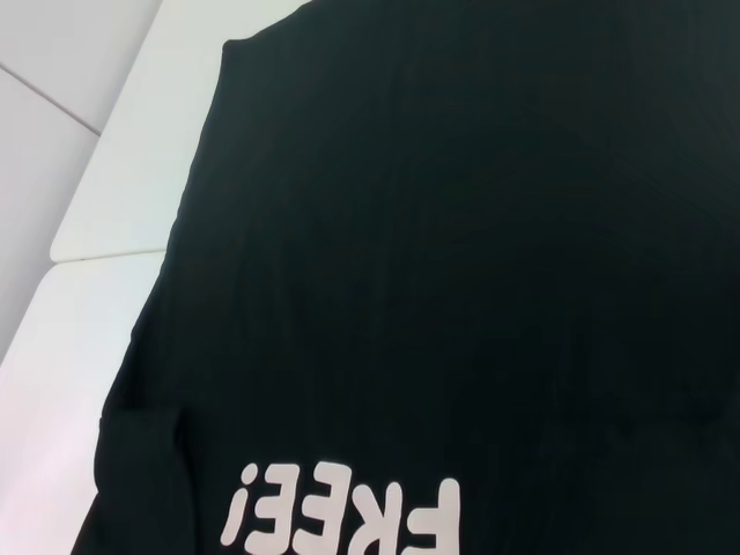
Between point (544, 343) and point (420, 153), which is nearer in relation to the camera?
point (544, 343)

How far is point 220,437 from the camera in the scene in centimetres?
48.6

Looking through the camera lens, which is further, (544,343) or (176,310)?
(176,310)

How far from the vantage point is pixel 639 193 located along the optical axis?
37.7cm

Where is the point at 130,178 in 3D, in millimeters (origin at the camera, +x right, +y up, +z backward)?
(-265, 109, -758)

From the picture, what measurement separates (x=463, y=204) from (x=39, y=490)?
42.8cm

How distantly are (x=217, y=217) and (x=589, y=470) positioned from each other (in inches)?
15.75

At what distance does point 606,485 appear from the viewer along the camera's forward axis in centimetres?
31.9

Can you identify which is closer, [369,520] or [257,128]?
[369,520]

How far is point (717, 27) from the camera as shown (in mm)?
395

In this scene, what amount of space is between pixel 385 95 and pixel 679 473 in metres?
0.358

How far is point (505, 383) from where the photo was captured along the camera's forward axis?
373 mm

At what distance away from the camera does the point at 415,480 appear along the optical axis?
37.9cm

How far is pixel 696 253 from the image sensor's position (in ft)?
1.125

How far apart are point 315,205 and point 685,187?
273 millimetres

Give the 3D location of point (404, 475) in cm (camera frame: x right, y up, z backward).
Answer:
(1.5, -10.7, -38.5)

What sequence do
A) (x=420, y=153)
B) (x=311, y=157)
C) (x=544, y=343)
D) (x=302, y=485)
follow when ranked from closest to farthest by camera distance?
(x=544, y=343) → (x=302, y=485) → (x=420, y=153) → (x=311, y=157)

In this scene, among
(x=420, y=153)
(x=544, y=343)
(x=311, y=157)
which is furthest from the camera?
(x=311, y=157)

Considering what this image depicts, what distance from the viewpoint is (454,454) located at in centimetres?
37.2

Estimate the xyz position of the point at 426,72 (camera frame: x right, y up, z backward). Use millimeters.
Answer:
(37, 158, -533)

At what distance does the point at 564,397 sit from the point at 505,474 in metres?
0.048

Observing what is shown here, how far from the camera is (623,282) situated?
1.176 feet

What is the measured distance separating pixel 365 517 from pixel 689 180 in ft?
0.812
